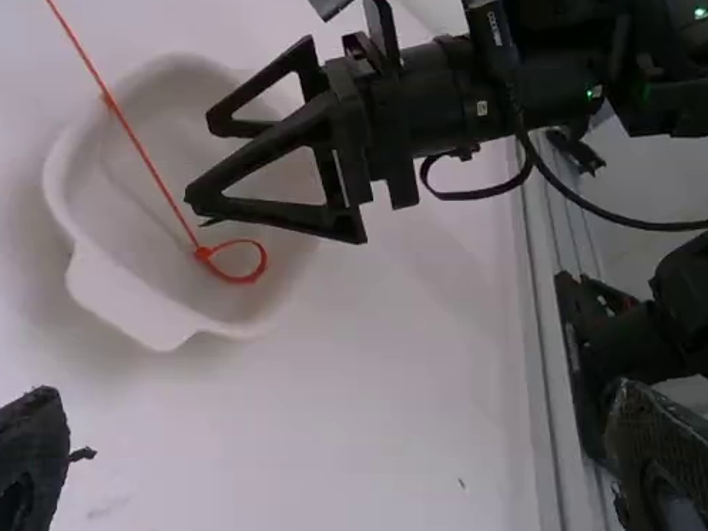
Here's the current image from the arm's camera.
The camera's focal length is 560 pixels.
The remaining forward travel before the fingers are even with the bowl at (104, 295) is 124 mm.
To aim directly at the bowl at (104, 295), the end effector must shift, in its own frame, down.
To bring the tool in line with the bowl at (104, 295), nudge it left.
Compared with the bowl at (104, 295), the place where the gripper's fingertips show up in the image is lower.
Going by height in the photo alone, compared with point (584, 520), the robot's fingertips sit higher.
